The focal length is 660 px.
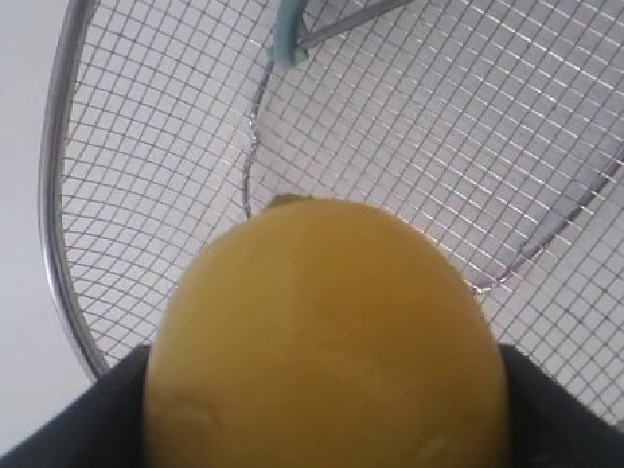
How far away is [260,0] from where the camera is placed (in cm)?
24.0

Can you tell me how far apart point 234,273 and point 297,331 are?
0.56 inches

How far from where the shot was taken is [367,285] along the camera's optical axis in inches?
3.59

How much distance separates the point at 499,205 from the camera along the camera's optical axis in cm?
23.9

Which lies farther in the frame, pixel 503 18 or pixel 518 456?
pixel 503 18

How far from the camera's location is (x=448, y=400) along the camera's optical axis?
0.288 ft

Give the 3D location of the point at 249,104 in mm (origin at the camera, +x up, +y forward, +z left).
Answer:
(50, 251, 24)

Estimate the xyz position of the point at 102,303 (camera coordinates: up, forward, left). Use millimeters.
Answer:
(-31, 300, 94)

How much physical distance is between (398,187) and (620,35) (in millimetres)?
89

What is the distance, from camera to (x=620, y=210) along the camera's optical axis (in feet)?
0.758

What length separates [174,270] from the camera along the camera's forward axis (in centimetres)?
27.6

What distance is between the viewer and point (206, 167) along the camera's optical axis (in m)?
0.263

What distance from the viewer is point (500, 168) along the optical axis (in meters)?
0.236

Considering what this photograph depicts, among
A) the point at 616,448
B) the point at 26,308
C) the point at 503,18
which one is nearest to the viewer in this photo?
the point at 616,448

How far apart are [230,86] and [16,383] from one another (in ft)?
0.583

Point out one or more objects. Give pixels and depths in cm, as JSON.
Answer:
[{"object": "small round yellow lemon", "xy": [324, 393], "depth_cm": 8.4}]

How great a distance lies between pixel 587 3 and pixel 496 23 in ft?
0.095

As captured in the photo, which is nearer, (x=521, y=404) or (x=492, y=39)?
(x=521, y=404)
